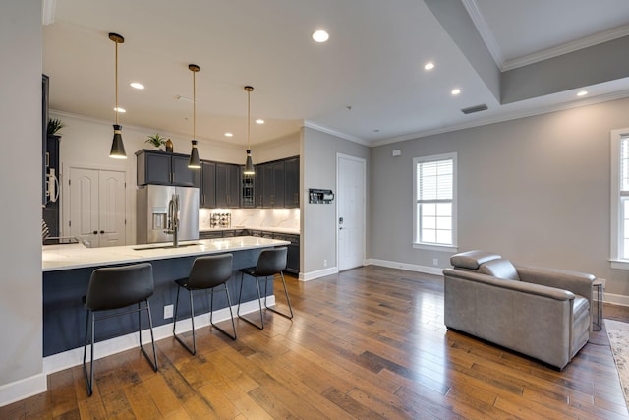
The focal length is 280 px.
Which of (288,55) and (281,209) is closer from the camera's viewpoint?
(288,55)

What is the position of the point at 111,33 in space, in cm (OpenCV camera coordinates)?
(-185, -160, 251)

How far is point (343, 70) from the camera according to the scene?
3193 millimetres

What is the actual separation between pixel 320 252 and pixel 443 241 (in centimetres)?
247

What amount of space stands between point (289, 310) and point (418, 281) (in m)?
2.62

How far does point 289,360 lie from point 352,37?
3.03m

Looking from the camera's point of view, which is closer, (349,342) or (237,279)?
(349,342)

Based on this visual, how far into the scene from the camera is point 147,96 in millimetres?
3977

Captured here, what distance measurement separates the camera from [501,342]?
2.63 meters

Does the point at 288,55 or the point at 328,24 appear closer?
the point at 328,24

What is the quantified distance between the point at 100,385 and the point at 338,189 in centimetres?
464

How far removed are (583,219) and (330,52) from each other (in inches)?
170

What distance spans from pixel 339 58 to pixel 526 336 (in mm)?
3228

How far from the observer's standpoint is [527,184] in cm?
452

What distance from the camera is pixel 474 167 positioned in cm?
508

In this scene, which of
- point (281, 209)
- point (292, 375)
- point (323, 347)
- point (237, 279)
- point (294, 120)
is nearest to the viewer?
point (292, 375)

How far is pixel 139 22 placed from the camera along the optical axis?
2355mm

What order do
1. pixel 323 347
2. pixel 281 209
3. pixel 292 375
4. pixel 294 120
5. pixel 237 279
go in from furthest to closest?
1. pixel 281 209
2. pixel 294 120
3. pixel 237 279
4. pixel 323 347
5. pixel 292 375

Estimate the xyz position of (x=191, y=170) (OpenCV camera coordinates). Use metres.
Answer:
(-2.60, -0.83, 5.81)

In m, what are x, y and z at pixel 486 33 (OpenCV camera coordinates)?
(2.06, -2.10, 3.30)

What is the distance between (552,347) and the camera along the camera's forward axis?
2.32 meters

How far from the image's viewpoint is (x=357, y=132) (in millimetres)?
5816

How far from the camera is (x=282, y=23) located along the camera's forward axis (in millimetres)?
2381
